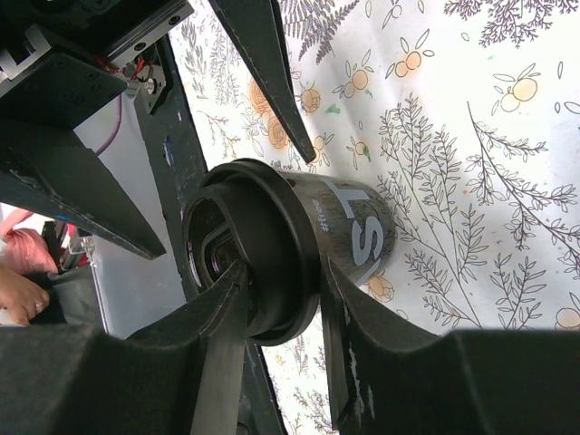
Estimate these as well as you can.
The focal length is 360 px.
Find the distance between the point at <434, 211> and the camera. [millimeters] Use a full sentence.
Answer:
The point at <434, 211> appears at a camera distance of 199 mm.
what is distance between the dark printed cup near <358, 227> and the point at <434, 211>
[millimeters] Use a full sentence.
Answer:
The distance of the dark printed cup near <358, 227> from the point at <434, 211> is about 52 mm.
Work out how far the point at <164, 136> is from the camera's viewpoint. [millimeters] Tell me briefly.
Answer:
The point at <164, 136> sits 445 mm from the camera.
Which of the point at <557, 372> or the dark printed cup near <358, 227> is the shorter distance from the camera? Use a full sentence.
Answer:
Checking the point at <557, 372> against the dark printed cup near <358, 227>, the one with less depth is the point at <557, 372>.
